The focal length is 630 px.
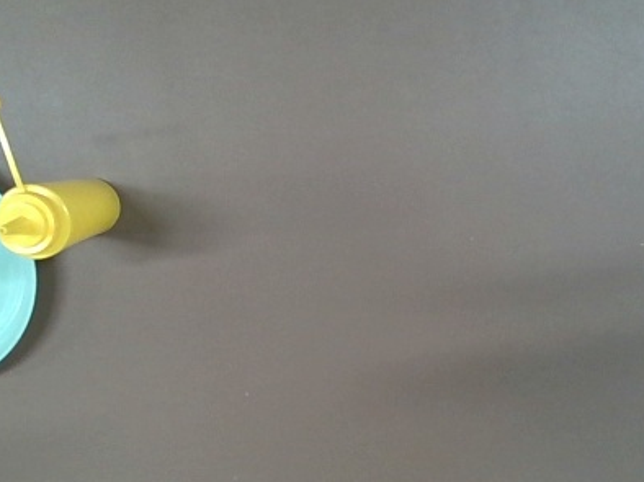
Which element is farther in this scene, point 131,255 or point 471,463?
point 471,463

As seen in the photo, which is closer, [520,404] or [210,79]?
[210,79]

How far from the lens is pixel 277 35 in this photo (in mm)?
528

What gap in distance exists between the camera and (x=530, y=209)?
0.559 metres

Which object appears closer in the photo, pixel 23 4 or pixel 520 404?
pixel 23 4

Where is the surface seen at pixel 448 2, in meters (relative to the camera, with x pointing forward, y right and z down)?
(0.535, 0.104, -0.195)

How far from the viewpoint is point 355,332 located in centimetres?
56.1

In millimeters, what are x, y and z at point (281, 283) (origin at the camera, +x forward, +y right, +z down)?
(552, -35, 38)

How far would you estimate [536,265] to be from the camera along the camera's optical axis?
56.5 centimetres

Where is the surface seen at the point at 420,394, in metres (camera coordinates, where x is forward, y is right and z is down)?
(0.572, 0.090, 0.141)

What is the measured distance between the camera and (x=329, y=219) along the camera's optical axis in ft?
1.798

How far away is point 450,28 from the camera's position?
0.537m

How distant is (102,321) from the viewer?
54.6 cm

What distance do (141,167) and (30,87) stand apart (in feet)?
0.356

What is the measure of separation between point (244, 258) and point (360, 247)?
10.1 cm

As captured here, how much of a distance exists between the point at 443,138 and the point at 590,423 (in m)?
0.303

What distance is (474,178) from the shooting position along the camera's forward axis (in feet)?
1.814

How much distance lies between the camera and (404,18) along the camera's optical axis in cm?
53.4

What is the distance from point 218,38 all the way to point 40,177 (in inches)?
7.38

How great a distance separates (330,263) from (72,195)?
0.221 metres

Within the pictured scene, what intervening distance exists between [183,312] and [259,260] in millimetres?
81
